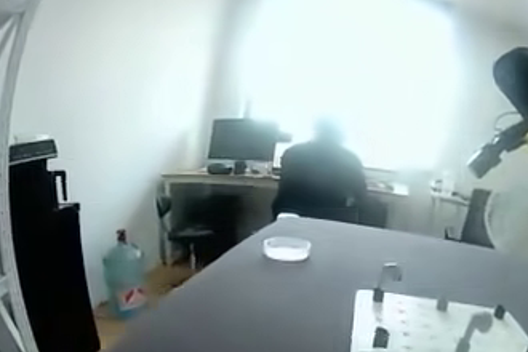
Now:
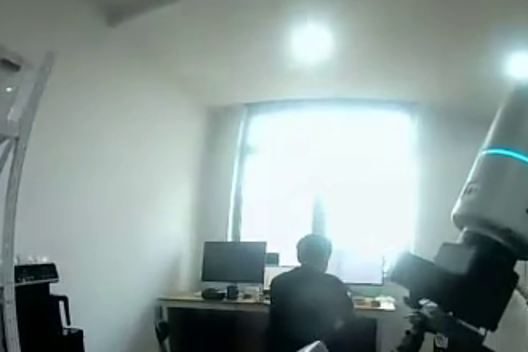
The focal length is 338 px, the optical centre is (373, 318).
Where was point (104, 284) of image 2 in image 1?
[106, 160]
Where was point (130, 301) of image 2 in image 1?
[132, 178]
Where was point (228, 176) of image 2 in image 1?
[244, 56]
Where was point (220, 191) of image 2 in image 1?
[234, 70]
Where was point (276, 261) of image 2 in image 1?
[288, 140]
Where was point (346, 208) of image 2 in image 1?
[367, 94]
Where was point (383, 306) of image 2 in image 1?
[396, 191]
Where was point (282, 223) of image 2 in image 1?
[298, 103]
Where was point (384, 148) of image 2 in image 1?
[415, 40]
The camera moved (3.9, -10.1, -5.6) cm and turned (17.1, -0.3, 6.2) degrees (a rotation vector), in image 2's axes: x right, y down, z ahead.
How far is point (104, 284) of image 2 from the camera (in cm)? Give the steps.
Same point in image 1: (106, 160)
Lens distortion: too large to triangulate
Depth ≈ 155.8 cm
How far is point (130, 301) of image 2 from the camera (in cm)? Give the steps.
Same point in image 1: (132, 178)
Lens distortion: too large to triangulate
Depth ≈ 183.0 cm
